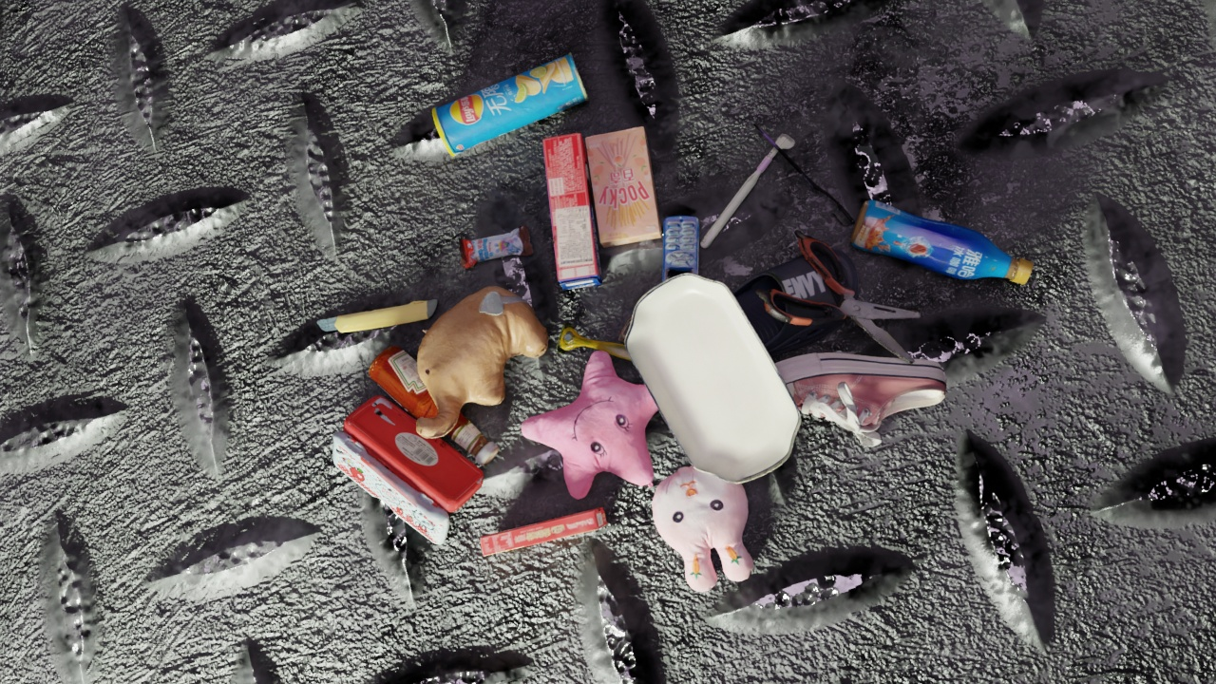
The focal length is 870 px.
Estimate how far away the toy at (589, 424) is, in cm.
112.8
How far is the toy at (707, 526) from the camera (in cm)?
110.4
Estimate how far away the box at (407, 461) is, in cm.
118.0
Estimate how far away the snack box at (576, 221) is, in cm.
119.2
